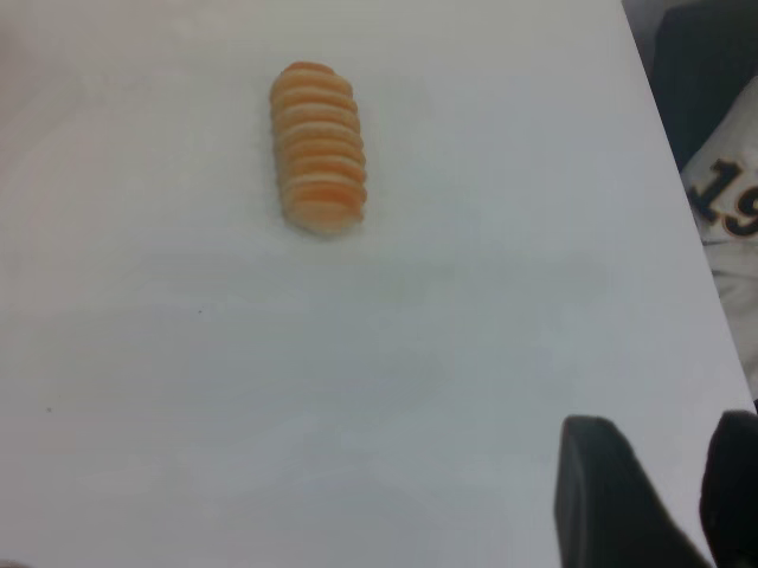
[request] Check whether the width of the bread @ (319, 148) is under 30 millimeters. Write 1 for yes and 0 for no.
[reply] 0
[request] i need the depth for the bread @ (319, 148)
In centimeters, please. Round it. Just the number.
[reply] 49
